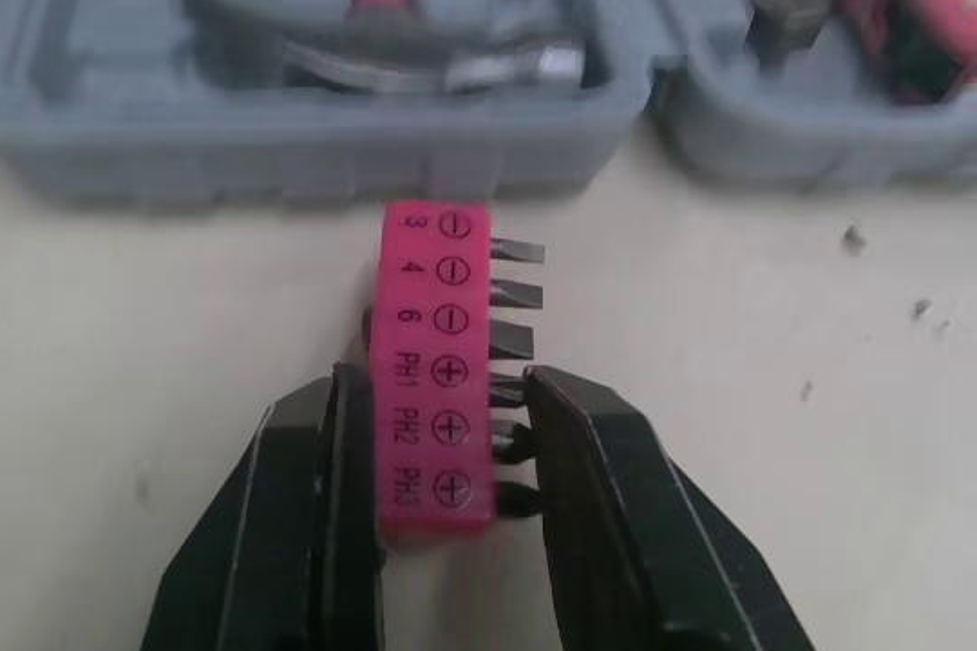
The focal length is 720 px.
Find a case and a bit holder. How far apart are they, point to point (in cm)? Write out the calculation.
Case: at (274, 160), depth ≈ 11.7 cm
Bit holder: at (435, 355), depth ≈ 9.7 cm
Offset in the image plane ≈ 4.0 cm
Depth offset = 11.7 - 9.7 = 2.0 cm
Straight-line distance = √(offset in the image plane² + depth offset²) = √(4.0² + 2.0²) = 4.5 cm
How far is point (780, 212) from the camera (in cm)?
13.5
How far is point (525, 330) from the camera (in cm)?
11.0
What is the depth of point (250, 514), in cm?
6.5
